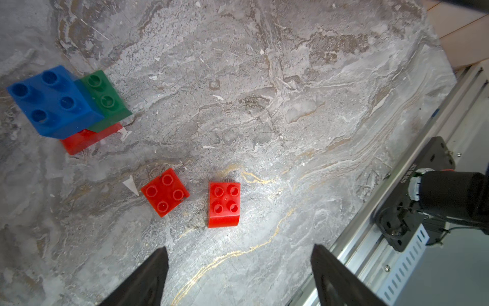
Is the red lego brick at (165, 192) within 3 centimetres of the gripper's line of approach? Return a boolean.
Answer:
False
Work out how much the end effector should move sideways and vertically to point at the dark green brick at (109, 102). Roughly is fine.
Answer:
Needs 10 centimetres to the left and 6 centimetres up to point at the dark green brick at (109, 102).
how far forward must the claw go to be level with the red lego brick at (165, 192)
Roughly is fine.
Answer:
Around 7 centimetres to go.
